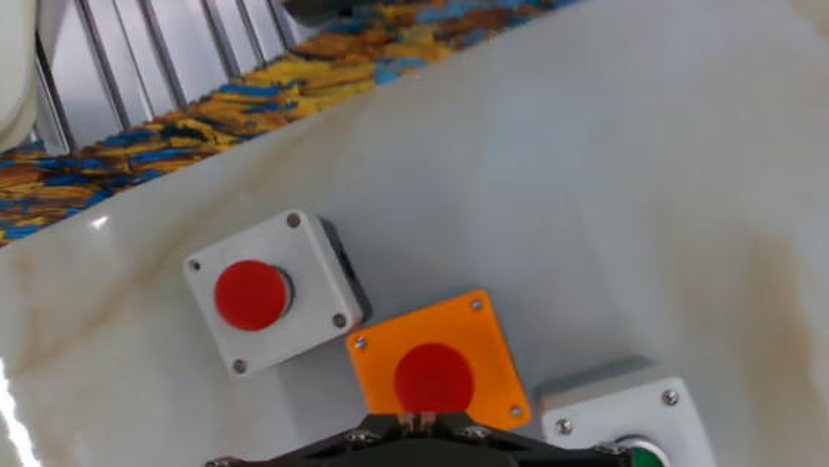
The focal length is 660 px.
<question>To reach the red button at pixel column 251, row 289 from the image centre, should the gripper move away from or towards the image's right edge?</question>
<answer>away from</answer>
<question>If the hand sits mid-frame, which side of it, left or right, has more room to spare because of the green button at pixel column 647, row 464?</question>
<answer>left</answer>
<question>From the camera's view, the green button at pixel column 647, row 464 is not on which side of the red button at pixel column 251, row 289: right or left?</question>
<answer>left</answer>
